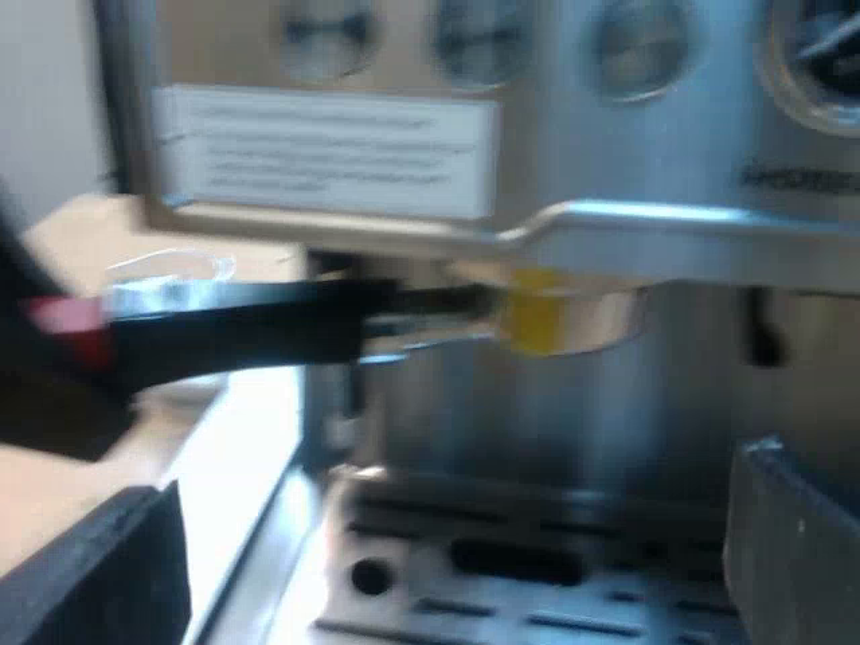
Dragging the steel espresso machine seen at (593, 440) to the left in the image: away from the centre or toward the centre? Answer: toward the centre
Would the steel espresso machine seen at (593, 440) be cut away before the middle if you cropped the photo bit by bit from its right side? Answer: yes
